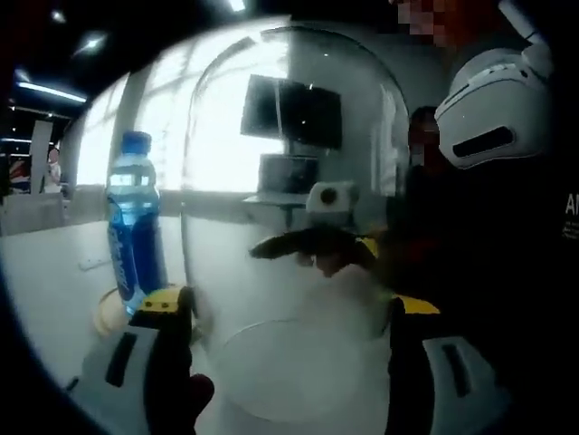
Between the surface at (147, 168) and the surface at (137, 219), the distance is 0.053 m.
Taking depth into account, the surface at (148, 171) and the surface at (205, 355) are 0.199 m apart.
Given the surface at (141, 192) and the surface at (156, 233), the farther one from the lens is the surface at (156, 233).
